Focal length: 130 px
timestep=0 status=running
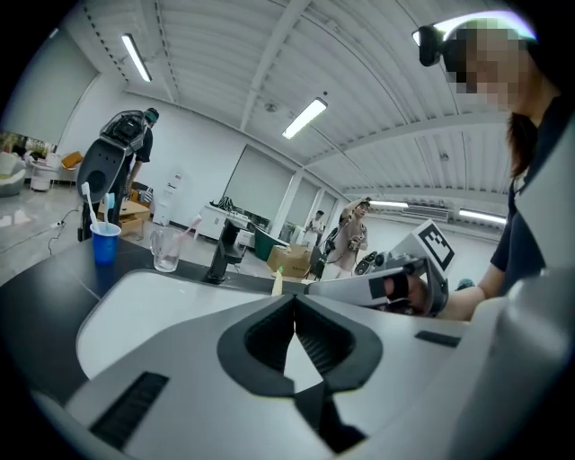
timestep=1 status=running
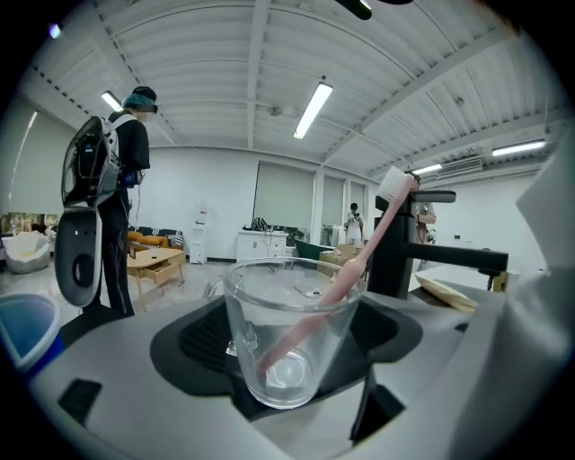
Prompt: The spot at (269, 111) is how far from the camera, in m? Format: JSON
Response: {"estimate_m": 1.57}

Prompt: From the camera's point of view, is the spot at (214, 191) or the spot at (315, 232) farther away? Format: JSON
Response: {"estimate": "spot at (315, 232)"}

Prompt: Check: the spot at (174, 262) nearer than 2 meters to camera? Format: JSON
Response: {"estimate": true}

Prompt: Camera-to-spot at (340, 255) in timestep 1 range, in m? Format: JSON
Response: {"estimate_m": 2.51}

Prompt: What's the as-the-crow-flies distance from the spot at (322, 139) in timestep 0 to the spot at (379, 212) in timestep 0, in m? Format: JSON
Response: {"estimate_m": 3.31}

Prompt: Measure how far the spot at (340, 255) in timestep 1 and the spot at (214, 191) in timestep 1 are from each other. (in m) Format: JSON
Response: {"estimate_m": 3.09}

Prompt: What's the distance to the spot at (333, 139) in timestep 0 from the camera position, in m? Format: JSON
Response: {"estimate_m": 2.35}

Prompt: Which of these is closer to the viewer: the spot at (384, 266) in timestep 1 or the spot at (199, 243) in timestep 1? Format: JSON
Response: {"estimate": "spot at (384, 266) in timestep 1"}

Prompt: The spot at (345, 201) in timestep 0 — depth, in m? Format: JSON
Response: {"estimate_m": 4.66}

